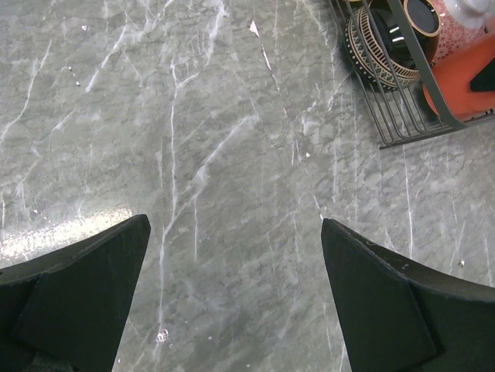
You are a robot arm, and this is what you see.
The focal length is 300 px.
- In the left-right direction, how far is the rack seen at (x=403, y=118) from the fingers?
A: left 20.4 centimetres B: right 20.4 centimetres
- B
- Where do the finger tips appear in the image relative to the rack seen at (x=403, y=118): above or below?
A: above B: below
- B
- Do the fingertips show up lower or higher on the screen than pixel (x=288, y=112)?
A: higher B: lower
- B
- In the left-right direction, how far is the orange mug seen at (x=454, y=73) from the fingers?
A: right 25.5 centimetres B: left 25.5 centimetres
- A
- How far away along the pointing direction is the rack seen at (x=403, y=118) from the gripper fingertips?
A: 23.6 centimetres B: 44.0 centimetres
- A
